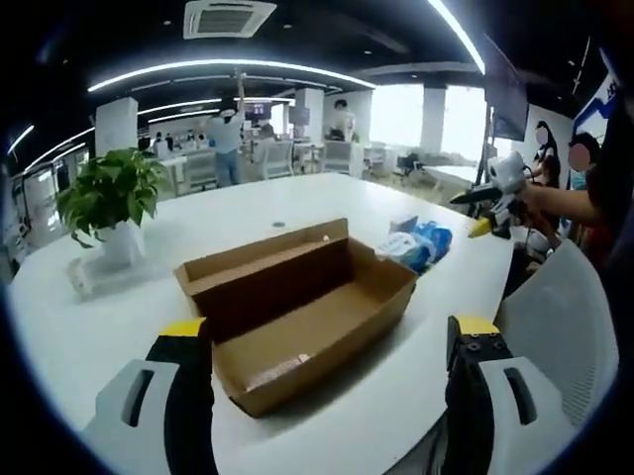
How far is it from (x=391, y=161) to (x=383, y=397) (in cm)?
510.3

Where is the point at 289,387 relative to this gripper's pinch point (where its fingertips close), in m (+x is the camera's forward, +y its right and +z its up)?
(0.044, -0.035, -0.112)

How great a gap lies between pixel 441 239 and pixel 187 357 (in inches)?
21.78

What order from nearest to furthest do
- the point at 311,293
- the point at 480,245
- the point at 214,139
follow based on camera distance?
the point at 311,293 → the point at 480,245 → the point at 214,139

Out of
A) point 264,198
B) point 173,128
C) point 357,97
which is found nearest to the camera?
point 264,198

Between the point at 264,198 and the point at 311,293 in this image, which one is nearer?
the point at 311,293

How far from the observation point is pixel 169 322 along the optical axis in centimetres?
26.4

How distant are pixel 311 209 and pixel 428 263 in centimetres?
44.5

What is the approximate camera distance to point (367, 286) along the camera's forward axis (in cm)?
38.0

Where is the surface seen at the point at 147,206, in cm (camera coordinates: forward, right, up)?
(36.3, -42.6, 5.5)

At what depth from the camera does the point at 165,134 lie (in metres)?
4.342

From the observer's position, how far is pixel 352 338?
210mm

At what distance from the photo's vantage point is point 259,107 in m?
2.992

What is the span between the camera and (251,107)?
9.527ft

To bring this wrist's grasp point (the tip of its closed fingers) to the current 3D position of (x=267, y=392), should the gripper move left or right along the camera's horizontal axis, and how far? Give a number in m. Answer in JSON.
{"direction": "left", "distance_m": 0.052}

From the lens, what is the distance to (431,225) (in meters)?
0.521

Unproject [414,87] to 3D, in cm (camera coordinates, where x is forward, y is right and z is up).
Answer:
(423.6, 233.5, 374.2)

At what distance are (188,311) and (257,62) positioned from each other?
4937mm

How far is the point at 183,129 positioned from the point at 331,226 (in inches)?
263.05

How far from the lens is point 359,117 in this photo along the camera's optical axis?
5750mm

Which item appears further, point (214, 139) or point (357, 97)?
point (357, 97)

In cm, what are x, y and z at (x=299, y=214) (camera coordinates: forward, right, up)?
(71.0, -8.9, 5.2)

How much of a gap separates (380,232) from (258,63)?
4.804 m

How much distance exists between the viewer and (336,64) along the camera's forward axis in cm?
411.0

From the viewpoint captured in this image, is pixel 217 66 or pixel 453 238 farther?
pixel 217 66

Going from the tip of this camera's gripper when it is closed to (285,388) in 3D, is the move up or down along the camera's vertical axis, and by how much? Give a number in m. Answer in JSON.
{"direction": "down", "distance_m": 0.110}

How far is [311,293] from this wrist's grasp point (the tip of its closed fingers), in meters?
0.250
